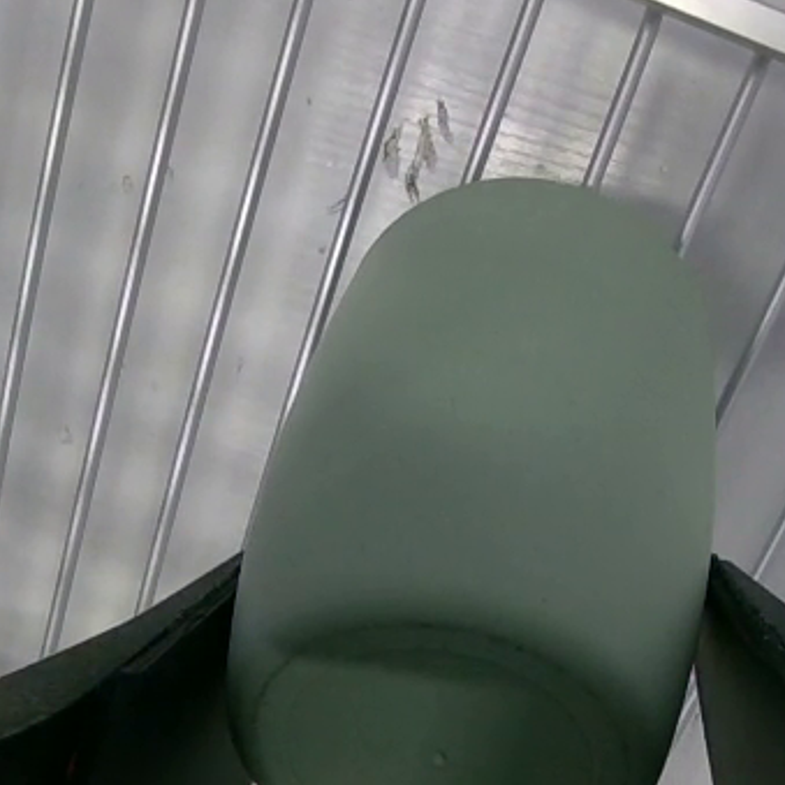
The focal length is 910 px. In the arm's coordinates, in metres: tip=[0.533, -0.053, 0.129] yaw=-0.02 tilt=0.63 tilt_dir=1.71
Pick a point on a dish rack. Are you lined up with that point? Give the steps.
Dish rack: pixel (68, 276)
Going straight down, the gripper lands at: (488, 574)
Gap right in the picture ≈ -0.144 m
Gap up in the picture ≈ 0.040 m
Picture right, in the arm's axes = (cos(yaw), sin(yaw)) = (cos(-0.02), sin(-0.02)) = (1.000, -0.020)
Picture up, in the arm's axes = (-sin(yaw), cos(yaw)) = (0.020, 1.000)
Move = gap right × picture right + gap up × picture up = -0.144 × (1.000, -0.020) + 0.040 × (0.020, 1.000) = (-0.143, 0.043) m
Target = tip + move = (0.533, -0.053) + (-0.143, 0.043) = (0.390, -0.010) m
Distance to move = √((-0.143)² + 0.043²) = 0.149 m
Lined up (within 0.02 m)? 0.149 ≥ 0.02, so no
